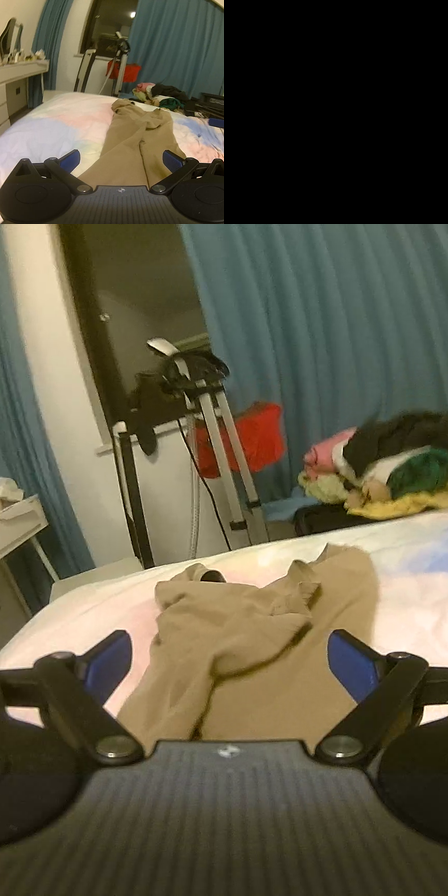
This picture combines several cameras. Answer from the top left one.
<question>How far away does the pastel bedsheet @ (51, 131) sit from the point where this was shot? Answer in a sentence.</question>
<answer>Along the camera's viewing axis, the pastel bedsheet @ (51, 131) is 14.2 inches out.</answer>
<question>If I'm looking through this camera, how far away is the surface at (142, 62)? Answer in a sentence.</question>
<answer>In camera coordinates, the surface at (142, 62) has a depth of 61.3 inches.</answer>
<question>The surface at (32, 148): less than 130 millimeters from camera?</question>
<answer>No</answer>
